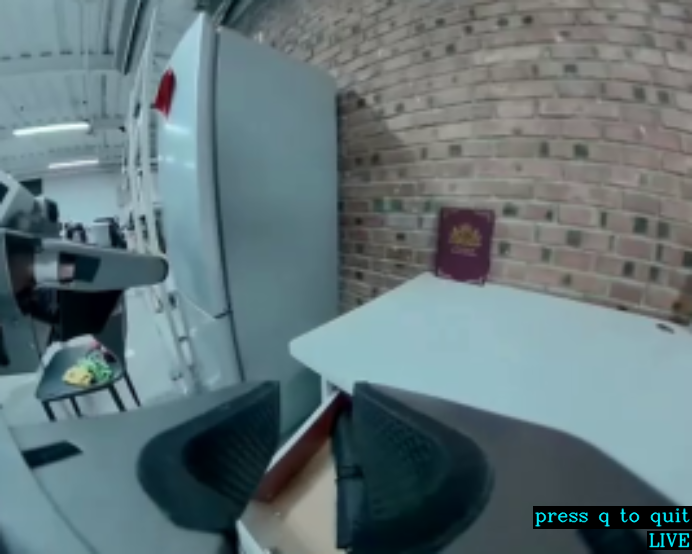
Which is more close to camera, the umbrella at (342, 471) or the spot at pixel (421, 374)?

the spot at pixel (421, 374)

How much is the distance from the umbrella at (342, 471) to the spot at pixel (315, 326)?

60.6 cm

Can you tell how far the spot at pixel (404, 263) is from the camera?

86.6 cm

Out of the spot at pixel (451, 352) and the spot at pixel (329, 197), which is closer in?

the spot at pixel (451, 352)

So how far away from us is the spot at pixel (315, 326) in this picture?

94.4 cm

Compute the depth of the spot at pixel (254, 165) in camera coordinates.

58.9 cm

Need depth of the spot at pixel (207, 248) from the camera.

53.9 cm

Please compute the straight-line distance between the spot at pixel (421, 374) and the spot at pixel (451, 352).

8.6 cm

